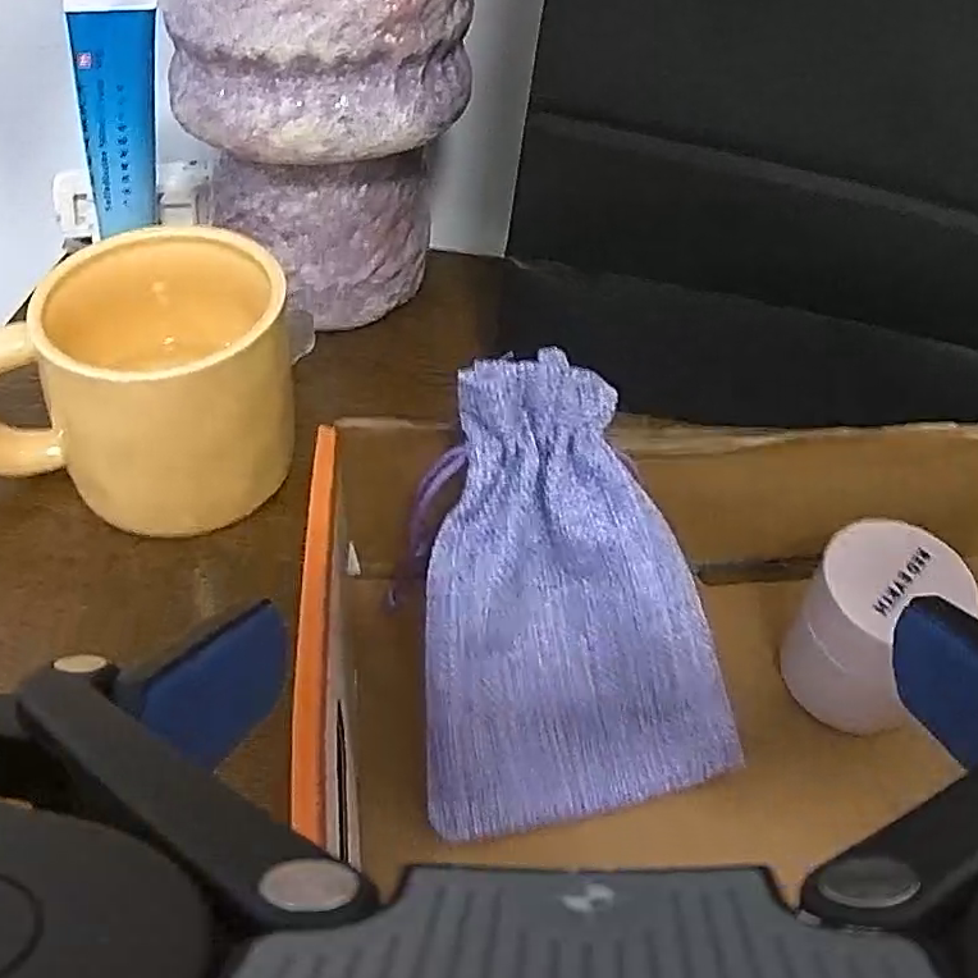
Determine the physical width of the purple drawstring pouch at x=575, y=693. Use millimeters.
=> I'd put it at 75 millimeters.
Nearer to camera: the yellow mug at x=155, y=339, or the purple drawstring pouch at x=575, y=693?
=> That's the purple drawstring pouch.
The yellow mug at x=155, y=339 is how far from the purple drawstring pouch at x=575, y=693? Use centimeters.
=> Roughly 21.6 centimeters.
